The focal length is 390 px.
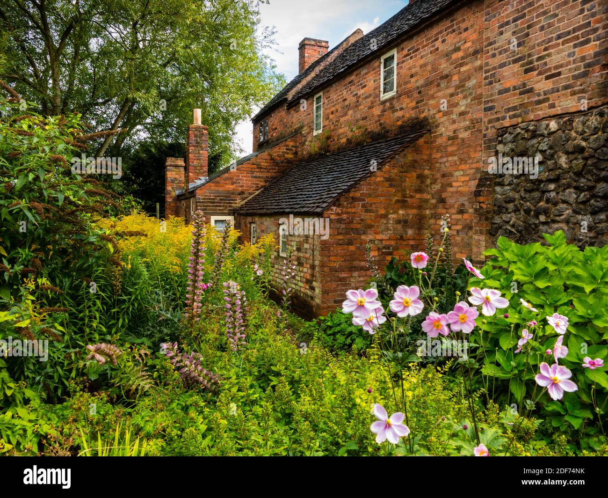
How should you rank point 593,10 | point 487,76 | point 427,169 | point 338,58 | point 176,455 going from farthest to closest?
point 338,58
point 427,169
point 487,76
point 593,10
point 176,455

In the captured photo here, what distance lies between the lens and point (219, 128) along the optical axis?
74.0 ft

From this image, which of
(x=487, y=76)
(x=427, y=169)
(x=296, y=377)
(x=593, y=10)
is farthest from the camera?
(x=427, y=169)

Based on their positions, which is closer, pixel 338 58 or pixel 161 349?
pixel 161 349

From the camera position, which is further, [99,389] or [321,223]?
[321,223]

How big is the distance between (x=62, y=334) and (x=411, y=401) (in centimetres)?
353

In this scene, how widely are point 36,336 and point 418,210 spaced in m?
7.20

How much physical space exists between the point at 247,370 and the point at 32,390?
76.9 inches

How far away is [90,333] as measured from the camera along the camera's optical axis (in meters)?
4.38

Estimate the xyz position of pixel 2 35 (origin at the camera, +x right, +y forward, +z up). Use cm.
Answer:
(-1139, 1472, 805)

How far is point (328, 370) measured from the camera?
392cm

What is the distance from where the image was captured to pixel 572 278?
155 inches

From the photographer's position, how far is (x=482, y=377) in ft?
13.0

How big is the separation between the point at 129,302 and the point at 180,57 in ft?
53.8

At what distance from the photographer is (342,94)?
12.1 meters

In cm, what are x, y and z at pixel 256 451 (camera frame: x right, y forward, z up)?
(-31, 256, -133)

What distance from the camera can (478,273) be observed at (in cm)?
234

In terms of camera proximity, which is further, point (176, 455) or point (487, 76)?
point (487, 76)

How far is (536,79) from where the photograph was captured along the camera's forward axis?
6.18 metres

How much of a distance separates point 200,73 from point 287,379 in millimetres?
19918

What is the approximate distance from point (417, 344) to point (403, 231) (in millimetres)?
4043

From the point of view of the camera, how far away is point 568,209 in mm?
5668

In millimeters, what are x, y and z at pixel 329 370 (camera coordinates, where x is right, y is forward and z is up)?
(258, 3943, -1229)
